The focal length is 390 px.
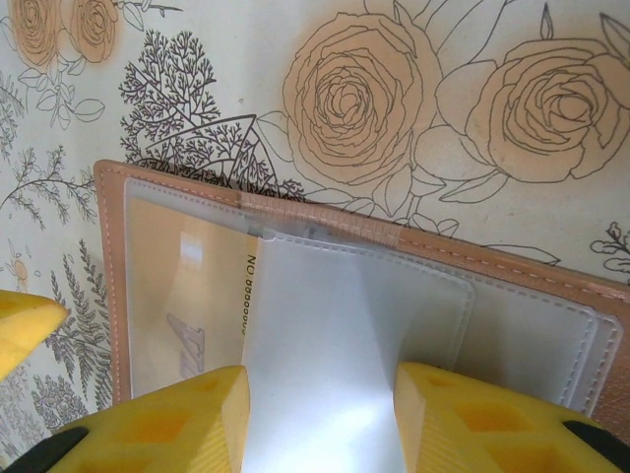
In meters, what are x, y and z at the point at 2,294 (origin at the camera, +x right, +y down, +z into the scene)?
(-0.111, 0.020, 0.133)

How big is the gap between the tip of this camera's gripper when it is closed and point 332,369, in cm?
0.8

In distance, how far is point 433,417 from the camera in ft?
0.22

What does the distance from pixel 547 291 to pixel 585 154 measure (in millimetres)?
27

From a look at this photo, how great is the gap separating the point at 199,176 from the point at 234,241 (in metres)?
0.03

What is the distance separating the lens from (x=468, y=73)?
7.7cm

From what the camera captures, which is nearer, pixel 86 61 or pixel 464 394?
pixel 464 394

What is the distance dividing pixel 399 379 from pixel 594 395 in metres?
0.04

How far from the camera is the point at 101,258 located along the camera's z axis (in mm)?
162

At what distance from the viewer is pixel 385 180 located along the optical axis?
0.09 metres

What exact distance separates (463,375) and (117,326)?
13.9 centimetres

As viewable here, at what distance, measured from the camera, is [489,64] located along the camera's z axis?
2.92 inches

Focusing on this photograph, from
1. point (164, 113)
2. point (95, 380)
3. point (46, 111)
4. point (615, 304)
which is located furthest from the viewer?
point (95, 380)

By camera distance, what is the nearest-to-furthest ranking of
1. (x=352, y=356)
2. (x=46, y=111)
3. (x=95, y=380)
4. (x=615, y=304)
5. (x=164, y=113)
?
(x=615, y=304), (x=352, y=356), (x=164, y=113), (x=46, y=111), (x=95, y=380)

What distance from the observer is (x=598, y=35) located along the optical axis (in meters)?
0.07

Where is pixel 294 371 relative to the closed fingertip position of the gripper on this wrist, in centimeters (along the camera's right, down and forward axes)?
(-0.8, 0.1, 1.2)

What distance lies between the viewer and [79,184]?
0.16 m

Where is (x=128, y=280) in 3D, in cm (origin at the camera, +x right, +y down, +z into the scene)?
(-7.6, 1.8, 15.3)

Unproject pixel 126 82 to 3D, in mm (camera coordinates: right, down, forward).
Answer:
(-66, -53, 131)

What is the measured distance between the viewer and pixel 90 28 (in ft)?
0.44

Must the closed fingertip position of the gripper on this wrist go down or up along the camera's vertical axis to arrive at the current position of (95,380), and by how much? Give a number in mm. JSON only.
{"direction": "down", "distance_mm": 35}

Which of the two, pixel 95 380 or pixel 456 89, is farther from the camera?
pixel 95 380

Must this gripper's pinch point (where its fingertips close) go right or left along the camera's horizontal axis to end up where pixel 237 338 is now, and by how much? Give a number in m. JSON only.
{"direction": "left", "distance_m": 0.026}

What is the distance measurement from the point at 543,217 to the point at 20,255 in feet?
0.80

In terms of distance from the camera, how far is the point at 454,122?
0.262 ft

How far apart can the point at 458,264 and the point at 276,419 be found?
71 mm

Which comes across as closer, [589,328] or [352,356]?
[589,328]
